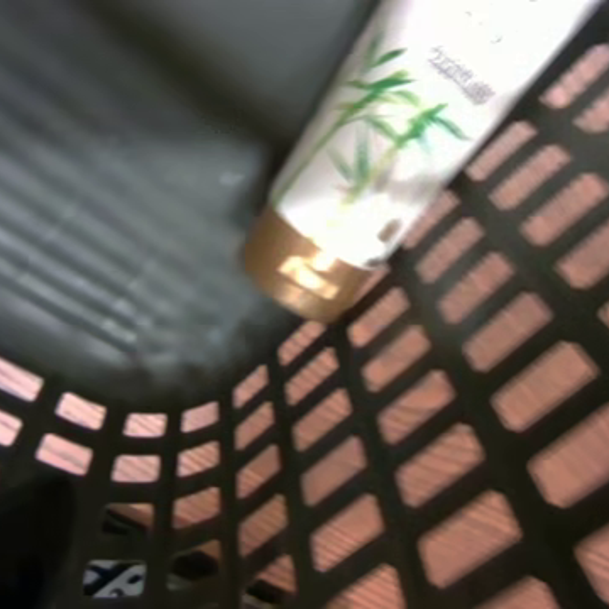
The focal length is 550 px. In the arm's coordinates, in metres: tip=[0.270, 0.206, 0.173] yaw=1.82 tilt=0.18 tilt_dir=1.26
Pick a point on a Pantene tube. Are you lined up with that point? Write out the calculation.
Pantene tube: pixel (449, 58)
Spot straight below the gripper: (303, 235)
Offset right in the image ≈ 0.048 m
Offset up in the image ≈ 0.055 m
Image right, in the arm's axes = (cos(yaw), sin(yaw)) = (cos(1.82), sin(1.82)) = (-0.247, 0.969)
Image up, in the arm's axes = (-sin(yaw), cos(yaw)) = (-0.969, -0.247)
Move = offset right × image right + offset up × image up = 0.048 × (-0.247, 0.969) + 0.055 × (-0.969, -0.247) = (-0.065, 0.033) m
New position = tip + move = (0.270, 0.206) + (-0.065, 0.033) = (0.205, 0.239) m
Length of the move = √((-0.065)² + 0.033²) = 0.073 m
Lined up (within 0.02 m)? 0.073 ≥ 0.02, so no
